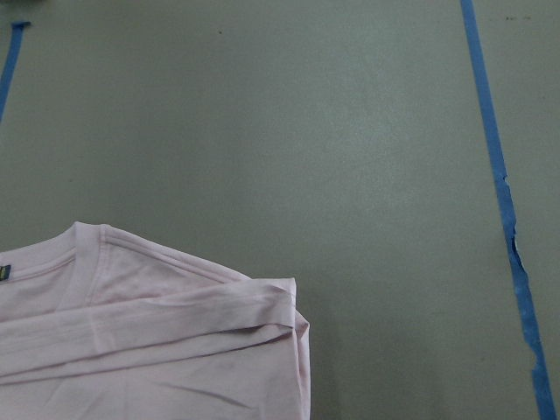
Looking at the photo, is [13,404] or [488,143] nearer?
[13,404]

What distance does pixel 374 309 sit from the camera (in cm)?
27.3

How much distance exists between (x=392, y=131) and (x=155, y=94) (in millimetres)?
197

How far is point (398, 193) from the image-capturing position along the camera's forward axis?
0.982 feet

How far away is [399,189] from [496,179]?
0.072 metres

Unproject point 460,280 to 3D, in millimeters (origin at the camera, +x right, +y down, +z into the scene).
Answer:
(123, 49, 276)

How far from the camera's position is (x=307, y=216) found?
0.297m

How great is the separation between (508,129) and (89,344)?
1.129ft

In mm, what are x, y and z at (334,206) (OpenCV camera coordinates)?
(39, -1, 298)

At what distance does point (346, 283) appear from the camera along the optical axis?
0.279 meters

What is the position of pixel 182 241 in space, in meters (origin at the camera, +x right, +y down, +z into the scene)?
(-0.072, 0.024, 0.295)

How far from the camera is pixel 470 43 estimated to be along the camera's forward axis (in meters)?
0.341

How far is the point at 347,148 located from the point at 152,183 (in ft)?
0.502

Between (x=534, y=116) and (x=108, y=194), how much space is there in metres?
0.336

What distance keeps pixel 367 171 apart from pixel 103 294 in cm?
21.1

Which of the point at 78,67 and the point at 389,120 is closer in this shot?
the point at 389,120

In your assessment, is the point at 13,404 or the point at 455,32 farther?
the point at 455,32

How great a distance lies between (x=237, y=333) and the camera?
27.0 centimetres

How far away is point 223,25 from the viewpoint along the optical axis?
1.182 feet

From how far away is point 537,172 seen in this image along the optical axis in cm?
29.9

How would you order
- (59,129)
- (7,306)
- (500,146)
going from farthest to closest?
(59,129) → (500,146) → (7,306)

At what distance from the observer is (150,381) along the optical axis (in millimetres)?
263

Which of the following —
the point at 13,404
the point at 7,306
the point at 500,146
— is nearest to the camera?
the point at 13,404
